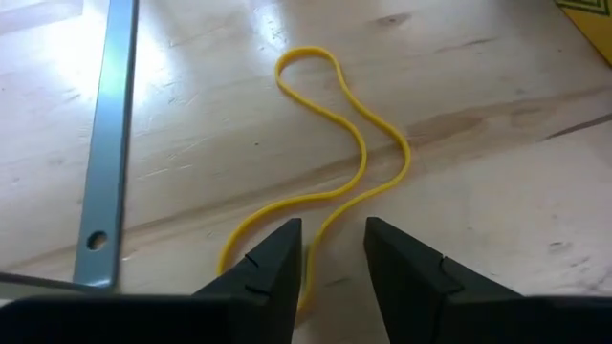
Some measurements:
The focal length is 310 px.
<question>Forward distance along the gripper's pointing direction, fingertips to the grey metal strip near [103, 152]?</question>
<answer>3 centimetres</answer>
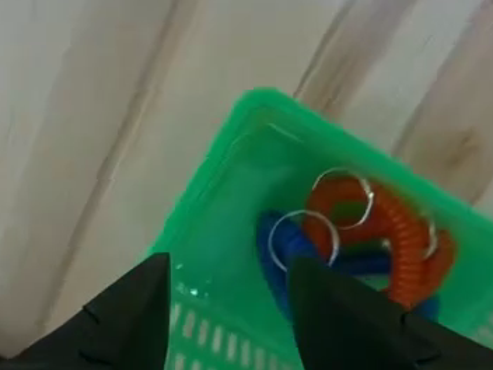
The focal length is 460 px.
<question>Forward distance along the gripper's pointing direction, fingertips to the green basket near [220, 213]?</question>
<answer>7 centimetres</answer>
